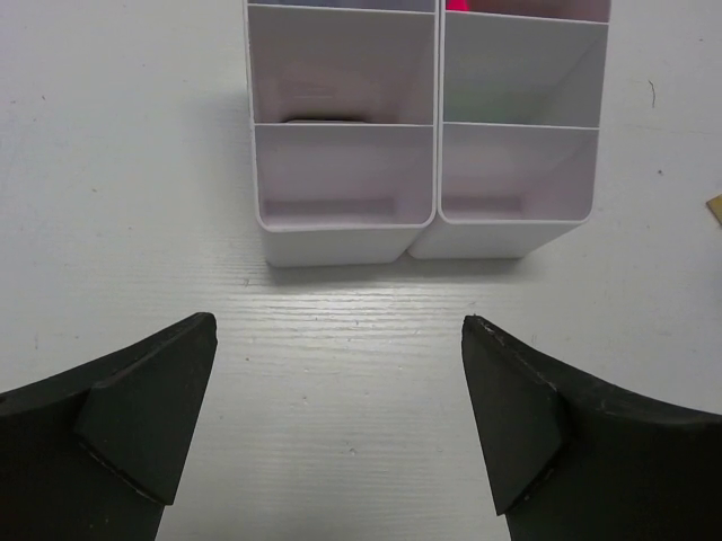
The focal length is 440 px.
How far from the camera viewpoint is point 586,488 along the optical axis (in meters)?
0.069

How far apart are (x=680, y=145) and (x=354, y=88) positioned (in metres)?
0.290

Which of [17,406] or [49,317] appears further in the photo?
[49,317]

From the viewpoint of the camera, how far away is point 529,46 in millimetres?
246

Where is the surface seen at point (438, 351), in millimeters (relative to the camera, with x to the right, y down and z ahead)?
(56, 50, 292)

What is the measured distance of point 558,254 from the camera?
1.062 ft

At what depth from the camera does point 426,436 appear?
27.6cm

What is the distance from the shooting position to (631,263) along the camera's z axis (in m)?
0.330

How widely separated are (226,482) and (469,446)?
0.149 meters

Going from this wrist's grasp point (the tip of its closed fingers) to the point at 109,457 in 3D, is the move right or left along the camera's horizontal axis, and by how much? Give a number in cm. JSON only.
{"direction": "left", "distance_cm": 4.3}

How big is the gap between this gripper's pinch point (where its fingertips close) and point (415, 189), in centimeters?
13.5

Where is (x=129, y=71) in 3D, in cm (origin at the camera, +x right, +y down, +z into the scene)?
(-16.1, -14.6, 31.5)

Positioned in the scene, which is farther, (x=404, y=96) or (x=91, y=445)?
(x=404, y=96)

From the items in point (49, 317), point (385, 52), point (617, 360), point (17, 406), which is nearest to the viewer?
point (17, 406)

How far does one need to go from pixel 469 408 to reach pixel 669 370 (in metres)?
0.153

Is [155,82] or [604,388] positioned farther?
[155,82]

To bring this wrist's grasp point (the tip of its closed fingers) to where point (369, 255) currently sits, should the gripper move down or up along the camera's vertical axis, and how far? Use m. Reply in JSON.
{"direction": "up", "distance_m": 0.029}

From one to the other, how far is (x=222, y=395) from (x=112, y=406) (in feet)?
0.613

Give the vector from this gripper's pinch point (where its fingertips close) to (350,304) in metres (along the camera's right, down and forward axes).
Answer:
(0.004, 0.003, 0.143)

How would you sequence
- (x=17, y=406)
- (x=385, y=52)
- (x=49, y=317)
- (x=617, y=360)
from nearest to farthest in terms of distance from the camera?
(x=17, y=406) → (x=385, y=52) → (x=49, y=317) → (x=617, y=360)

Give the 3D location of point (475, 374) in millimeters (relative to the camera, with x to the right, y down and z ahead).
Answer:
(37, 30, 132)

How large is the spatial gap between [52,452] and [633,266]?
36.8 cm

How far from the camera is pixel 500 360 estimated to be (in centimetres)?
10.9

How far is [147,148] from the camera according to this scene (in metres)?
0.302

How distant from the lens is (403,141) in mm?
236

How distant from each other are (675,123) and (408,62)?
10.73 inches

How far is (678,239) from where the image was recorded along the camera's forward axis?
0.342m
